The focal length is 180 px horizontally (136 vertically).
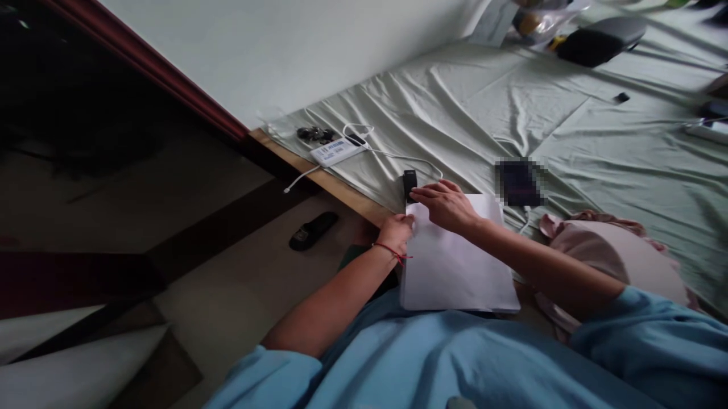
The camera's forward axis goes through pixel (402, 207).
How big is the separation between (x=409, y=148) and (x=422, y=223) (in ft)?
0.968

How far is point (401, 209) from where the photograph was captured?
0.412 m

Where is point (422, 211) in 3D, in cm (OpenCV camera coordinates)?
(4.6, 1.1, 40.1)

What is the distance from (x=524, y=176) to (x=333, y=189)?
513 millimetres

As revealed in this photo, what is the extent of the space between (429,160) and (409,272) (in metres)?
0.369

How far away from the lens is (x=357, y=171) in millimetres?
475

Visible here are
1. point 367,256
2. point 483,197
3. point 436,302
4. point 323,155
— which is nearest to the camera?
point 367,256

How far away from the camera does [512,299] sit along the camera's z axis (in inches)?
12.93

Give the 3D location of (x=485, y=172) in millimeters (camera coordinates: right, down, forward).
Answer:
(223, -122, 476)

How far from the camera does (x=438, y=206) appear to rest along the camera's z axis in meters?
0.309

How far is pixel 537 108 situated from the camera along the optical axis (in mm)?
592

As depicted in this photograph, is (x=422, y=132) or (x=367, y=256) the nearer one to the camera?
(x=367, y=256)

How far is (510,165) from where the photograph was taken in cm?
49.2

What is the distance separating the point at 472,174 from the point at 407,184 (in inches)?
7.20

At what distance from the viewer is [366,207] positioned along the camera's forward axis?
420mm

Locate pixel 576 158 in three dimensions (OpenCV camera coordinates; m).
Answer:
(0.491, -0.180, 0.498)

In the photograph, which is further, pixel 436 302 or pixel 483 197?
pixel 483 197

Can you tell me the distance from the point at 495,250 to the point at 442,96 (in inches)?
26.86

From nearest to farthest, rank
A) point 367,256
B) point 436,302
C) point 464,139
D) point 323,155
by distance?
point 367,256 < point 436,302 < point 323,155 < point 464,139

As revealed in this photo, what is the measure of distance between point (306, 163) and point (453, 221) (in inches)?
17.23

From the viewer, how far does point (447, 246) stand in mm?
360

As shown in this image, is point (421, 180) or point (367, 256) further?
point (421, 180)

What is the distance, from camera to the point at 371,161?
0.487m
